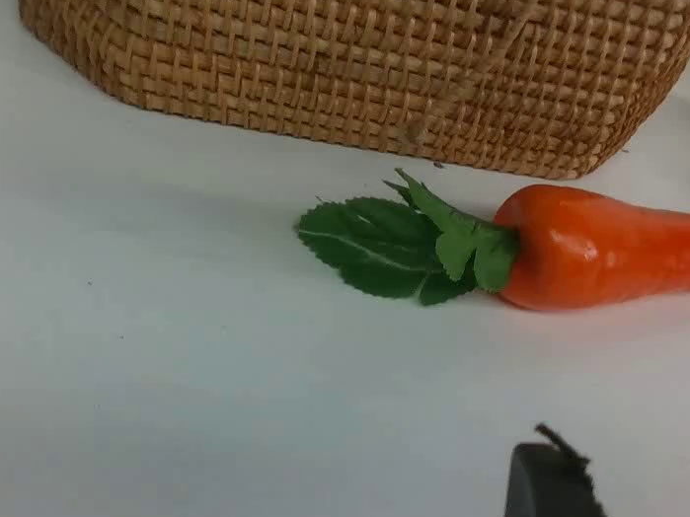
Pixel (x=135, y=507) vs pixel (x=233, y=347), which is nearer the lens?
pixel (x=135, y=507)
From where this photo was taken, how far away is pixel (x=39, y=455) (cm)? No need to be exact.
about 21cm
Based on this photo, what's the distance between pixel (x=135, y=507) and pixel (x=66, y=100) (cm)? No need to be exact.
about 16cm
What's nearer the camera in this picture, pixel (x=66, y=100) or pixel (x=258, y=337)?
pixel (x=258, y=337)
How far does pixel (x=356, y=80) lie from the point of view of this shot (cm)? No need to be exact.
about 32cm
Estimate depth: pixel (x=147, y=65). Measure in cm. No need to be exact.
about 30cm
What's the 3D distance pixel (x=233, y=347) to pixel (x=39, y=455) (cm)? No need to be exact.
about 6cm
